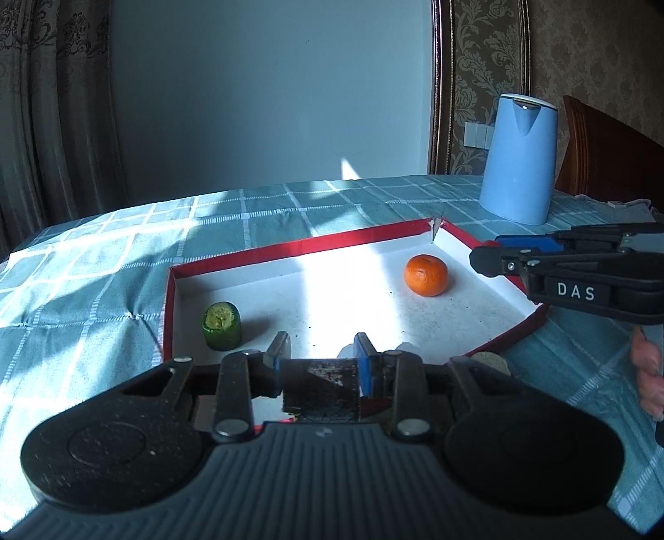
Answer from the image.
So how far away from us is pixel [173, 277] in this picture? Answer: Roughly 10.8 in.
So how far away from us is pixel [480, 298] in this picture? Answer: Roughly 11.2 in.
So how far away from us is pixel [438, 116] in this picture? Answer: Roughly 35.3 in.
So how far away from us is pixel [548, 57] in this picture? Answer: Roughly 30.5 in.
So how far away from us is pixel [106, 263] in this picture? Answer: Roughly 13.4 in.
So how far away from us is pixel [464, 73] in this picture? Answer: Roughly 32.4 in.
